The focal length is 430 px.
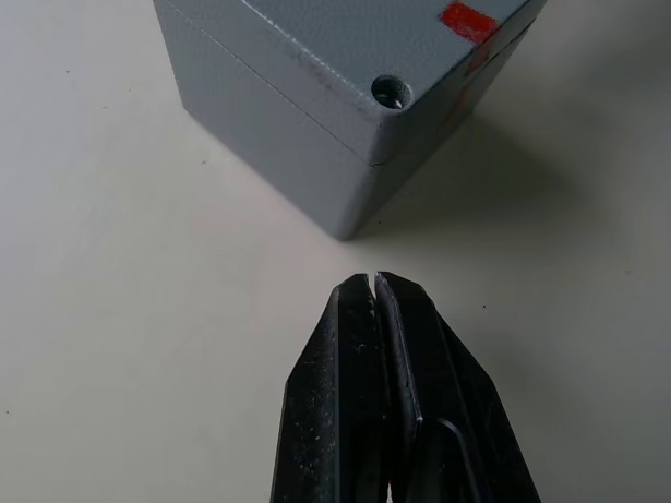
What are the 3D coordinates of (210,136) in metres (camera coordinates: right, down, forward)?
(-0.041, -0.038, 0.141)

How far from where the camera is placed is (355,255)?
132mm

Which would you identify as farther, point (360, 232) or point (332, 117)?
point (360, 232)

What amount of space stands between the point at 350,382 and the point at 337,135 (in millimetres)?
52

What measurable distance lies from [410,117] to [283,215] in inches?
2.40

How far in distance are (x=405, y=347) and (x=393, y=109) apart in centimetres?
4.2

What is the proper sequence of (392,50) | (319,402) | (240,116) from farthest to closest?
(240,116)
(392,50)
(319,402)

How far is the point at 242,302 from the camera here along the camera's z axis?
12.1cm

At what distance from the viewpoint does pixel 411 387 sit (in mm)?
61

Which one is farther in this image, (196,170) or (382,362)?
(196,170)

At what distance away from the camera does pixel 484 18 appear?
0.300 feet

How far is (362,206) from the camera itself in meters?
0.113

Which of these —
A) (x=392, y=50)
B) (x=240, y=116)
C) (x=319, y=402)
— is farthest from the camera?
(x=240, y=116)

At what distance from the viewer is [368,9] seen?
0.086m

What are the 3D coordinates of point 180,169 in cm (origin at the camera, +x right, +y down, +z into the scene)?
(-4.9, -2.6, 13.5)

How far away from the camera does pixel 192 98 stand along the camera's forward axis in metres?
0.130

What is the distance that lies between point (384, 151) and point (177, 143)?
8.1 cm

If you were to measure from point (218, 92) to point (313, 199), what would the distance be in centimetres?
3.8

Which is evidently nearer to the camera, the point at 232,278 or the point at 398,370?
the point at 398,370

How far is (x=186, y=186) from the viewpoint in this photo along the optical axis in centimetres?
13.3

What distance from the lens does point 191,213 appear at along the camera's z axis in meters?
0.130

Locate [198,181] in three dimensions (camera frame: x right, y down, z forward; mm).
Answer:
(-43, -22, 134)

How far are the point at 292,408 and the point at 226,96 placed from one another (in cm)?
8.5
